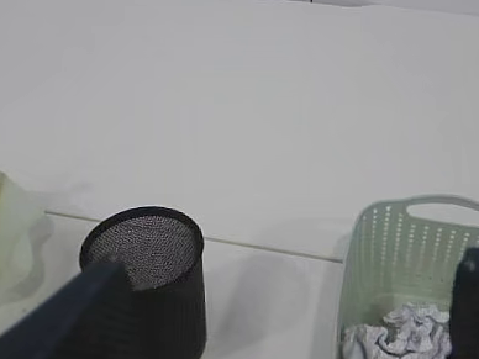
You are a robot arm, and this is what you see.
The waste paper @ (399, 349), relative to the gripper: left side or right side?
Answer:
right
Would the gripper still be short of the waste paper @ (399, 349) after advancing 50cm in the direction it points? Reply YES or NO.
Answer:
NO
